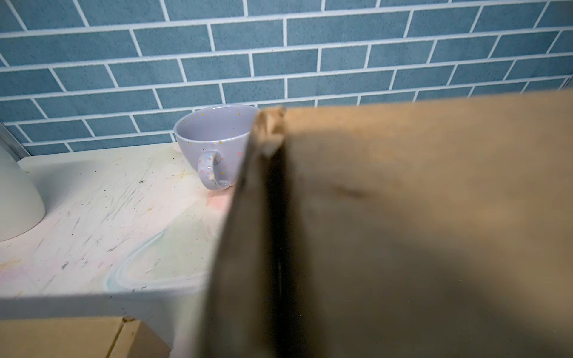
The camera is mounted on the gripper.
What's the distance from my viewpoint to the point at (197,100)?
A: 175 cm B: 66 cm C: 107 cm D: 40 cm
D
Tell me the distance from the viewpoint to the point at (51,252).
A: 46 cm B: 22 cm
B
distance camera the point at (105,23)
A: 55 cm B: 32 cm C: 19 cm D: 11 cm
B
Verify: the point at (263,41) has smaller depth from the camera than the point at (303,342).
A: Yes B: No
B
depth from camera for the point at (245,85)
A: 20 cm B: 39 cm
B
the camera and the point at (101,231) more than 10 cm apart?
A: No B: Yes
B
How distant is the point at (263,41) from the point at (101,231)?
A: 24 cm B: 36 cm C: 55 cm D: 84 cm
B
